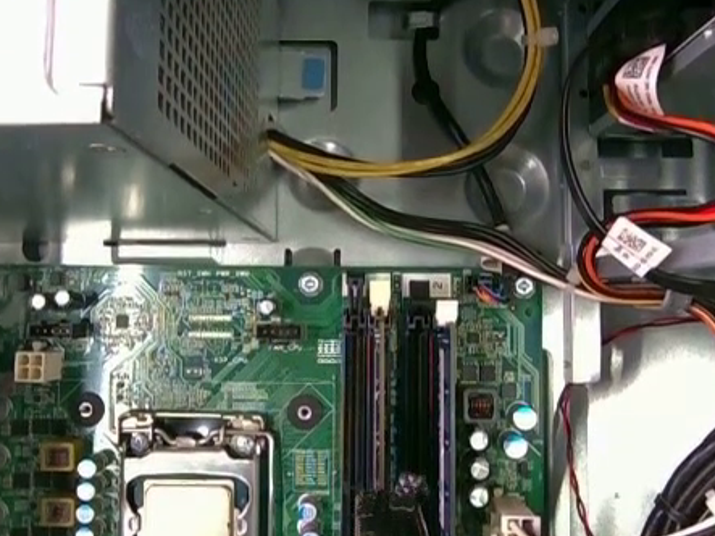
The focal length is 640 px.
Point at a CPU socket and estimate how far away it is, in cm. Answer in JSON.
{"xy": [197, 470], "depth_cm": 21.2}
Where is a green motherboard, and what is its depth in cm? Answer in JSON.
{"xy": [71, 420], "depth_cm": 21.9}
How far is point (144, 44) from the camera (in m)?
0.093
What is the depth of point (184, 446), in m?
0.214
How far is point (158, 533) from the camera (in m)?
0.211
